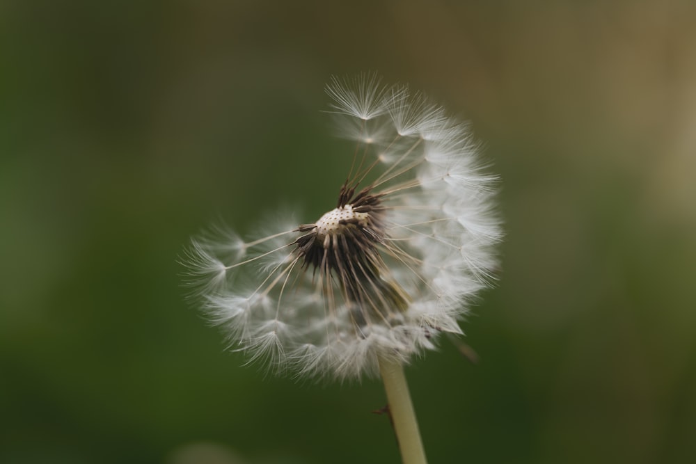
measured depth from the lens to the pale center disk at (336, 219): 13.0 centimeters
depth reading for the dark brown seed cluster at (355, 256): 13.0 centimeters
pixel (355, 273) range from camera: 13.1 centimeters
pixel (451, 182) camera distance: 15.1 centimeters
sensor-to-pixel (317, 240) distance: 12.9 centimeters
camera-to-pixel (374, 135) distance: 16.1 centimeters
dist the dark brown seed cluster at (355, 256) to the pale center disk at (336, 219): 0.5 centimeters
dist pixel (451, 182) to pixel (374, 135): 1.6 centimeters
